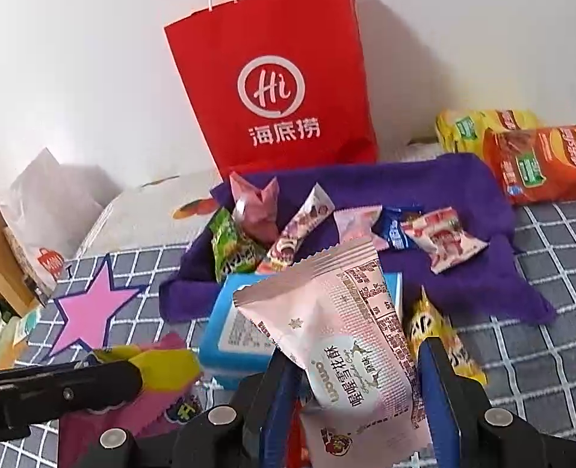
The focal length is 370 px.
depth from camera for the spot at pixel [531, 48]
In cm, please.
43.7
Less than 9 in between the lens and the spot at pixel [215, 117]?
no
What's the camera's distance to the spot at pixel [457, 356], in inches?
9.5
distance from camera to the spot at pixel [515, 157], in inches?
14.7
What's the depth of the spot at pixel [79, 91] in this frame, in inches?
23.1
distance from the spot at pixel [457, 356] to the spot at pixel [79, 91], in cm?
72.7
